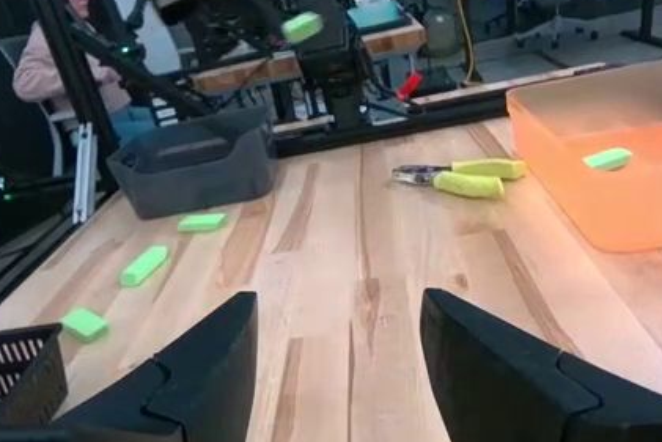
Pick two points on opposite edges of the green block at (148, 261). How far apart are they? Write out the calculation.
Real size: about 6.1 cm
Edge pixels: (122, 286), (164, 247)
Size in pixels = sqrt((164 - 122)^2 + (286 - 247)^2) = 57 px
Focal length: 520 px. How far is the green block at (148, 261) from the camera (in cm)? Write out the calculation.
Depth = focal length * real size / size in pixels = 520 * 6.1 / 57 = 55.6 cm
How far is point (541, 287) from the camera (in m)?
0.355
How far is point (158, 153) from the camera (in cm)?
70.3
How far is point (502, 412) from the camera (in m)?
0.079
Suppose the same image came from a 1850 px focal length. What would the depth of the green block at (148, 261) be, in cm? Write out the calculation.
Depth = focal length * real size / size in pixels = 1850 * 6.1 / 57 = 198.0 cm
